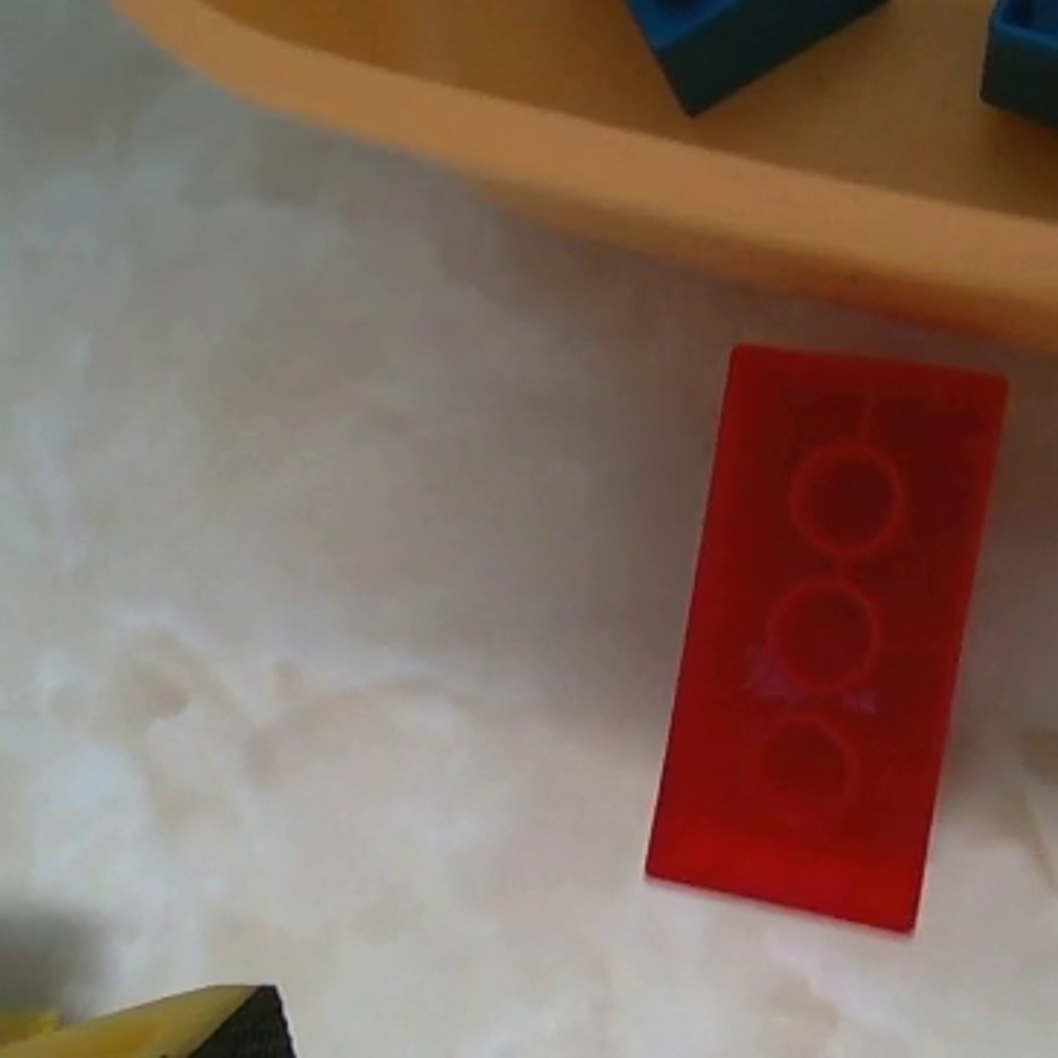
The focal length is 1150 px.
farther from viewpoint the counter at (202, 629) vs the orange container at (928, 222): the counter
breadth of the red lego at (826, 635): 3 centimeters
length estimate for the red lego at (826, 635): 6 centimeters
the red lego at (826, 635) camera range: 13 centimeters
